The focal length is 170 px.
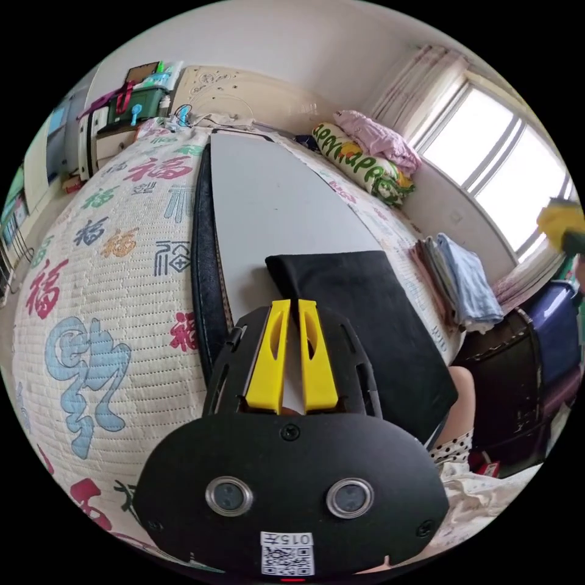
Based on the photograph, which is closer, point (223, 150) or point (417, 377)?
point (417, 377)

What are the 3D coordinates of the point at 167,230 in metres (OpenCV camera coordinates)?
(-0.255, -0.138, 0.273)

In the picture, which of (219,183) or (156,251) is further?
(219,183)

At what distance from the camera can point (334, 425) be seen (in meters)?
0.047

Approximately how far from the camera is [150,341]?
0.181 m

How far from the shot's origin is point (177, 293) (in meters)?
0.230

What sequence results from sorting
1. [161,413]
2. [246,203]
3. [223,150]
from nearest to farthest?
[161,413] < [246,203] < [223,150]

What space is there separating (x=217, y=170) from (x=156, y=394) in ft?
2.054

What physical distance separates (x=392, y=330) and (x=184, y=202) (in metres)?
0.586

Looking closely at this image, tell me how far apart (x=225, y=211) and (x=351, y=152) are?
62.44 inches

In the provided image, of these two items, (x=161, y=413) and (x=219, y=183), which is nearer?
(x=161, y=413)

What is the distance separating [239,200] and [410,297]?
0.628 m

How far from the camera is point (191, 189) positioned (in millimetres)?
372

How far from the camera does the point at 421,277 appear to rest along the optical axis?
0.691 m

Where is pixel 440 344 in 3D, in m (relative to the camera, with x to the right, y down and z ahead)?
(0.544, 0.171, 0.484)

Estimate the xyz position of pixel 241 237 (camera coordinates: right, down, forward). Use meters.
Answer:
(-0.104, -0.121, 0.321)

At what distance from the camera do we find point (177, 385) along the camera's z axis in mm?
171

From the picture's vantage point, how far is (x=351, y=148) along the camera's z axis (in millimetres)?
1191

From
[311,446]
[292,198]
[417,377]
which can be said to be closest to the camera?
[311,446]

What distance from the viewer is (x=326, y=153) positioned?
1422mm

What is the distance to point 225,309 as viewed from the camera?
0.795ft

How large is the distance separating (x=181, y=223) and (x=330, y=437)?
41.2 centimetres

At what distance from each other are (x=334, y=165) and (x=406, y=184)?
765mm
